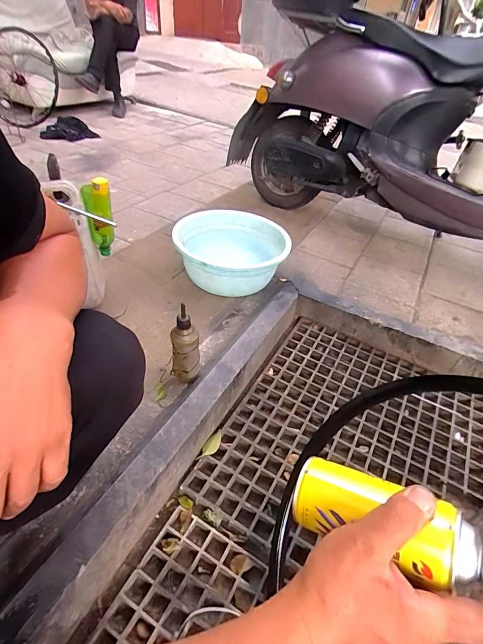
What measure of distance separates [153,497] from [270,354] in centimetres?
50.5

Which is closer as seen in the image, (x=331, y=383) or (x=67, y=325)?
(x=67, y=325)

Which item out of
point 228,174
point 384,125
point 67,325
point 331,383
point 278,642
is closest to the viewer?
point 278,642

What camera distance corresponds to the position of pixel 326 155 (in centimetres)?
127.5

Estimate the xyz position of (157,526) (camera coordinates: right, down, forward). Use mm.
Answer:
(-164, 399, 657)

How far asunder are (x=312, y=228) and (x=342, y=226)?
0.148 meters

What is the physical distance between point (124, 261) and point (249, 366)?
0.603m

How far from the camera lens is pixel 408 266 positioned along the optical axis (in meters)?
1.294

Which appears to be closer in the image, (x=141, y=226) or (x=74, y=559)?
(x=74, y=559)

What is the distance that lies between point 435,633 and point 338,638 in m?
0.064

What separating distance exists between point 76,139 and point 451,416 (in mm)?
2339

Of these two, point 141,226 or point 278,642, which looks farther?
point 141,226

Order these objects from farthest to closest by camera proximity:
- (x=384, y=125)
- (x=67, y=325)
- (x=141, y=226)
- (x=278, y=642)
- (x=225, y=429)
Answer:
(x=141, y=226) → (x=384, y=125) → (x=225, y=429) → (x=67, y=325) → (x=278, y=642)

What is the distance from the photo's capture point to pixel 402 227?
154.8 cm

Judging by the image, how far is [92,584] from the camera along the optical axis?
1.747 feet

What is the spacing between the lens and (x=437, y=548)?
0.862ft

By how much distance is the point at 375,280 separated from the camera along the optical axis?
120.2cm

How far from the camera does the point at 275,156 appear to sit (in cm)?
138.2

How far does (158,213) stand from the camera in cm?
145.6

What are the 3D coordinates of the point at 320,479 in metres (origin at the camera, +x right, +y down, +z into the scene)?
(0.075, 0.148, 0.317)

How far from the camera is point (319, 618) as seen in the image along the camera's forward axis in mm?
238

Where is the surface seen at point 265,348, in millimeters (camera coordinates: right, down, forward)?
(68, 74, 943)

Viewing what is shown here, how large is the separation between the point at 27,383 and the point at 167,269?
0.932 metres
